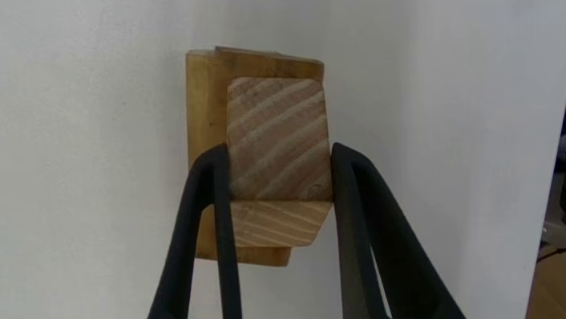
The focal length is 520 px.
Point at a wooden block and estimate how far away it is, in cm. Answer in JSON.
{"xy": [276, 128], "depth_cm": 12.3}
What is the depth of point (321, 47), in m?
0.176
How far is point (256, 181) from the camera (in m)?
0.120
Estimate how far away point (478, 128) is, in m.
0.189
